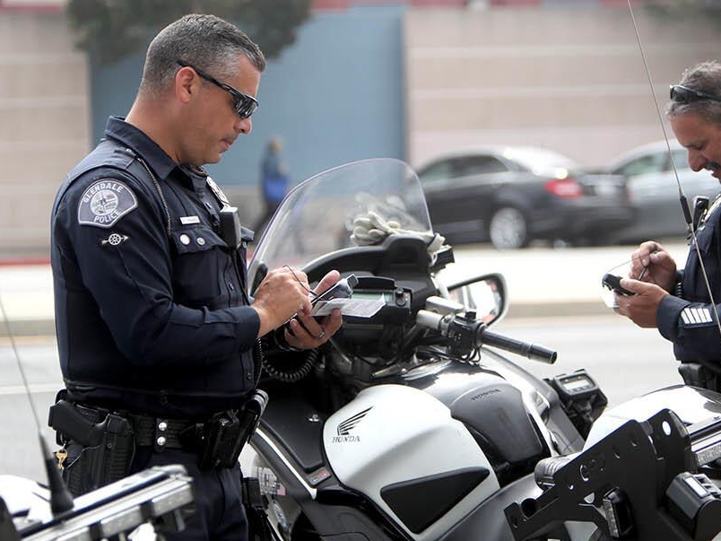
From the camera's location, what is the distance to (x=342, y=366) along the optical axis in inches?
132

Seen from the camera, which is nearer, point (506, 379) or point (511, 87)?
point (506, 379)

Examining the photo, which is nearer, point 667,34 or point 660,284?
point 660,284

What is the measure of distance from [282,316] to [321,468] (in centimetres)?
56

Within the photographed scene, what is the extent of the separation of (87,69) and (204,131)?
71.6ft

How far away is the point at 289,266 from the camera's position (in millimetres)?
3411

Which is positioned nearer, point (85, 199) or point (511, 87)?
point (85, 199)

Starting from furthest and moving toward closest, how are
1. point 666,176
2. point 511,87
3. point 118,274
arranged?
point 511,87 > point 666,176 > point 118,274

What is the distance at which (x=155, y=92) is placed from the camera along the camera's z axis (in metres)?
2.91

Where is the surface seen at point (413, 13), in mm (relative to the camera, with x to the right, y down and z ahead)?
(1093, -5283, 24471)

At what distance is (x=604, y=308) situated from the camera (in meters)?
11.1

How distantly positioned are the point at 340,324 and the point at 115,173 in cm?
72

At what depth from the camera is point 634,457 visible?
2.42 meters

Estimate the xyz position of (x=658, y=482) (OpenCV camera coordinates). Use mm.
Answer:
(601, 428, 2377)

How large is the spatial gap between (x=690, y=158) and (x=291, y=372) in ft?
4.18

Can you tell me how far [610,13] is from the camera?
2485 centimetres

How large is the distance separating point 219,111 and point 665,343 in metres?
7.15

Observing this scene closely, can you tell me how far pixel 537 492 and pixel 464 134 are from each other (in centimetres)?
2212

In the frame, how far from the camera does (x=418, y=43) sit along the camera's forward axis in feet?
80.4

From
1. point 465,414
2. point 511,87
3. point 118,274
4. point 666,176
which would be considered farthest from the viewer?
point 511,87

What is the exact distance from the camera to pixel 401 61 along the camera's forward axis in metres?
24.7

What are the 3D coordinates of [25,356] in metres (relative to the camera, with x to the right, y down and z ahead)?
(-2.54, 0.66, 9.32)

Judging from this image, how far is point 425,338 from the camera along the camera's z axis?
346cm
